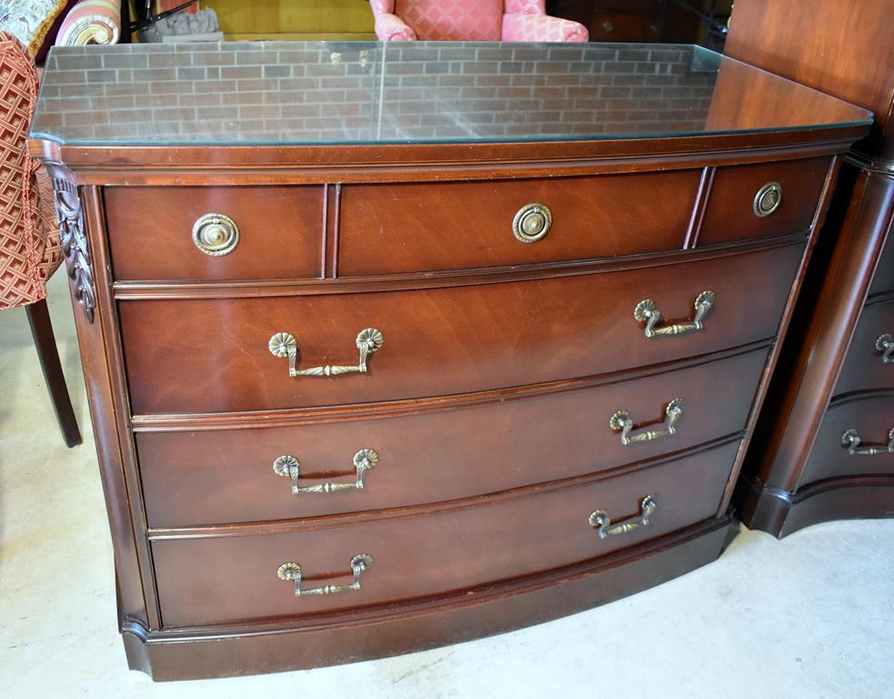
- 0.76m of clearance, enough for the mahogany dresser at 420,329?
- no
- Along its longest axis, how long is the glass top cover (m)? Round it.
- 1.2m
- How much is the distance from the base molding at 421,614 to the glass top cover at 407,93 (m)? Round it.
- 0.8m
